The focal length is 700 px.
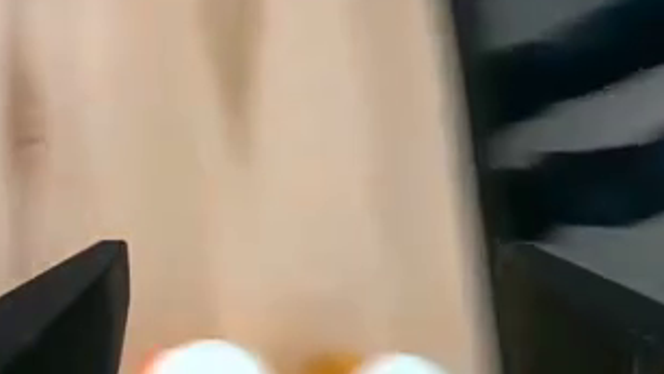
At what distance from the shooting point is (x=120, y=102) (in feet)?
1.064

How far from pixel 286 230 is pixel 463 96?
130 mm

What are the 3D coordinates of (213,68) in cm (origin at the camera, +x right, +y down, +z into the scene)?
(-6.0, -6.0, 34.5)

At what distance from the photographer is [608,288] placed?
92 mm

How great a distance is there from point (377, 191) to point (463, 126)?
0.219ft

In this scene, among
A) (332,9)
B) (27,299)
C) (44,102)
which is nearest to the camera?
(27,299)

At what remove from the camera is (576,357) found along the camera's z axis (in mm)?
88

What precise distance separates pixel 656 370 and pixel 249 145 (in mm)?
285

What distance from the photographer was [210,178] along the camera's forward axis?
0.336m

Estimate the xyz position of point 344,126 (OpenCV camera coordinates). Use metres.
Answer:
(0.006, -0.032, 0.368)

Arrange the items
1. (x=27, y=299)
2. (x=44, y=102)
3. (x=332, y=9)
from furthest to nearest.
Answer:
(x=332, y=9) > (x=44, y=102) > (x=27, y=299)

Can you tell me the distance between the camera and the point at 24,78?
30.9cm

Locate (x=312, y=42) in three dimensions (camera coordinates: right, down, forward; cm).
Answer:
(-1.1, -7.7, 36.8)

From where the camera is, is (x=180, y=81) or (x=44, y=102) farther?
(x=180, y=81)

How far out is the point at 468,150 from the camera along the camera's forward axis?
396 mm

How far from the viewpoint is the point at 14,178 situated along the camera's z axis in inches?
11.85

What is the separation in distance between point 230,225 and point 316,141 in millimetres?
64

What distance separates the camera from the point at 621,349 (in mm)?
79

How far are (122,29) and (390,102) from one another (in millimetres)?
146

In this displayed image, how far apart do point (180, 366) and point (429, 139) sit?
19.0cm

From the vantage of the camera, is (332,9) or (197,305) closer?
(197,305)

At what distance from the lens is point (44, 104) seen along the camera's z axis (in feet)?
1.018

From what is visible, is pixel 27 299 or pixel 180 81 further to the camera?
pixel 180 81
